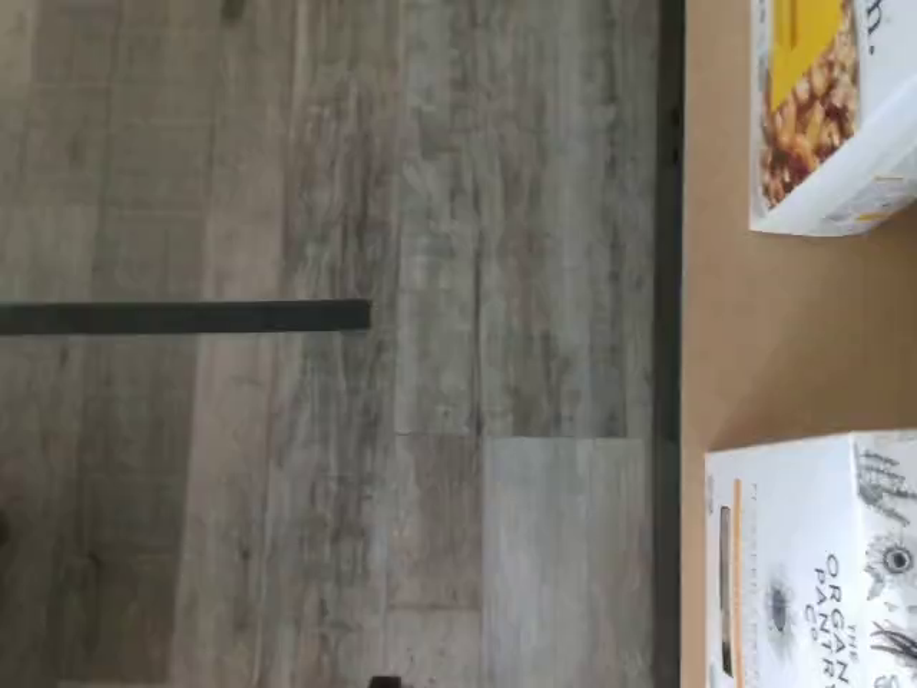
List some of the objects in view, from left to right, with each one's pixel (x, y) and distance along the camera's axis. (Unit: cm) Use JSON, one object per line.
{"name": "white yellow food box", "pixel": [811, 543], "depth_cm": 27.3}
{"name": "white yellow food box", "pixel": [834, 89], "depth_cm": 32.9}

